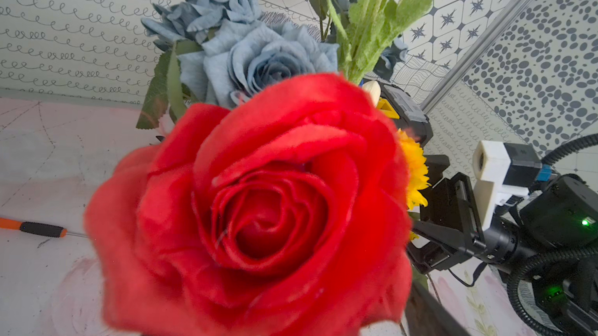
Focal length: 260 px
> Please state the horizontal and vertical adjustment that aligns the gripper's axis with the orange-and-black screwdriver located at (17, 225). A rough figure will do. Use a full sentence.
The sideways and vertical offset from the gripper's axis to the orange-and-black screwdriver located at (17, 225) is 36 centimeters to the left and 14 centimeters down.
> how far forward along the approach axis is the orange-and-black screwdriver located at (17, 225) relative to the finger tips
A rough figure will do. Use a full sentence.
To be level with the orange-and-black screwdriver located at (17, 225), the gripper must still advance 19 centimeters.
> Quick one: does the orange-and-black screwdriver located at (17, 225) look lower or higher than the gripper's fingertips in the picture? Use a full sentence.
The orange-and-black screwdriver located at (17, 225) is higher in the picture.
